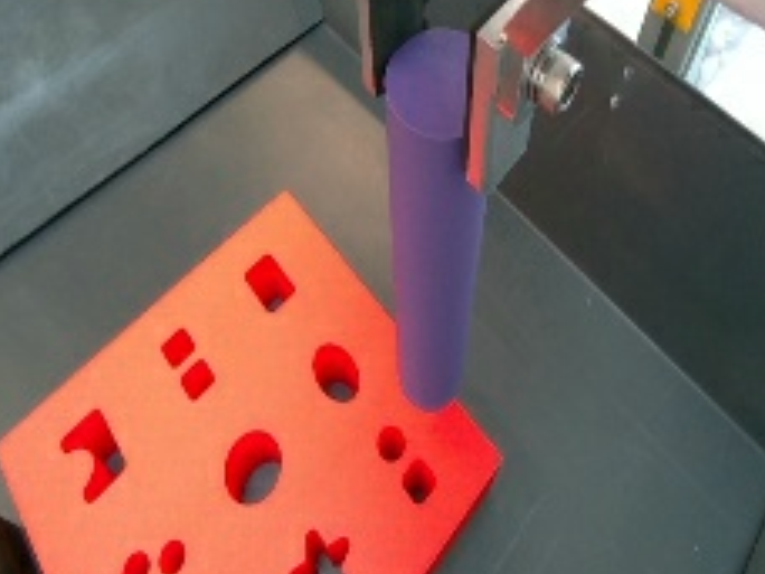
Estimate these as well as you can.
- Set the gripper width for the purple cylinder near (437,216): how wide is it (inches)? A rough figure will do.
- 1 inch
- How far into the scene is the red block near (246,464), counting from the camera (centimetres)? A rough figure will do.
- 35 centimetres
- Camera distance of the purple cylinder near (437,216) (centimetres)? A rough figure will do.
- 16 centimetres
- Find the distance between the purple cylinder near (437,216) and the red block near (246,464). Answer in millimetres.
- 253 millimetres
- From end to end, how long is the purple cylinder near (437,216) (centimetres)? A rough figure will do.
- 15 centimetres
